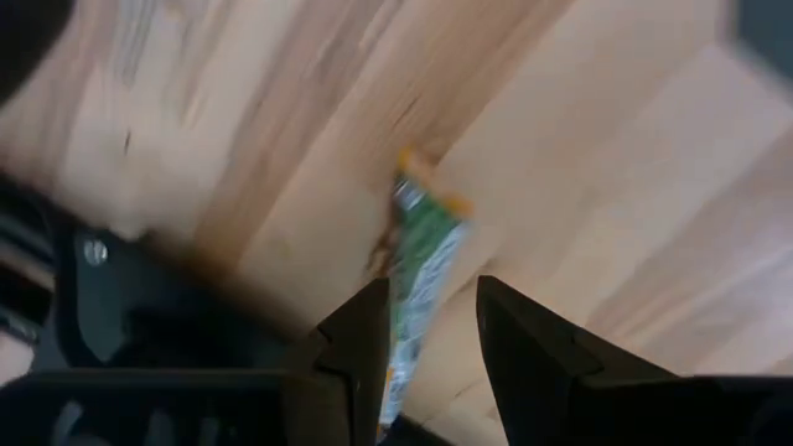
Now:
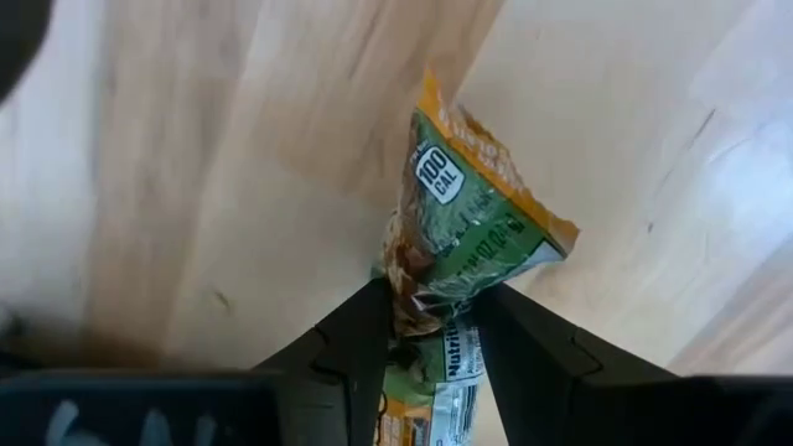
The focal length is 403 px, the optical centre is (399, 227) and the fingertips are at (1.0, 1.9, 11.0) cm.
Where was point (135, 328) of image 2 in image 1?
[220, 253]
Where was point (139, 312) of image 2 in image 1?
[225, 244]
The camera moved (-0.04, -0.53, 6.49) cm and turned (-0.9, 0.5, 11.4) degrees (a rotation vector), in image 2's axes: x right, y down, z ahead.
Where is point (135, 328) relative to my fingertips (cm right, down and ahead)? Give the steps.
Same point in image 1: (220, 253)
Lens distortion: small
Without the rotation = (220, 253) rotated by (0.9, -0.5, -11.4) degrees = (224, 282)
Shift in x = 224 - 135 = 89 px
Pixels from centre = 224 - 399 = -175 px
Depth = (focal length · move right - pixels from centre · move ahead) / shift = (403 · (-0.04) - (-175) · 6.49) / 89 = (-16.12 - (-1135.75)) / 89 = 1119.63 / 89 = 12.6 cm
Right of the camera ≈ -8.4 cm
Down from the camera ≈ 3.2 cm
Offset = (right, down, depth) - fingertips = (-8.4, 3.2, 12.6) - (1.0, 1.9, 11.0) = (-9.4, 1.3, 1.6) cm
Is that point where the fingertips would close? no
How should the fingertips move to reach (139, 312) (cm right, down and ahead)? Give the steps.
Same point in image 1: (225, 244)
Lens distortion: small
Without the rotation = (225, 244) rotated by (0.9, -0.5, -11.4) degrees = (227, 272)
Shift in x = 227 - 139 = 88 px
Pixels from centre = 227 - 399 = -172 px
Depth = (focal length · move right - pixels from centre · move ahead) / shift = (403 · (-0.04) - (-172) · 6.49) / 88 = (-16.12 - (-1116.28)) / 88 = 1100.16 / 88 = 12.5 cm
Right of the camera = (x - centre x) · depth / focal length = (139 - 399) · 12.5 / 403 = -8.1 cm
Down from the camera = (y - centre y) · depth / focal length = (312 - 227) · 12.5 / 403 = 2.6 cm
Offset = (right, down, depth) - fingertips = (-8.1, 2.6, 12.5) - (1.0, 1.9, 11.0) = (-9.1, 0.7, 1.5) cm
Is that point where the fingertips would close? no
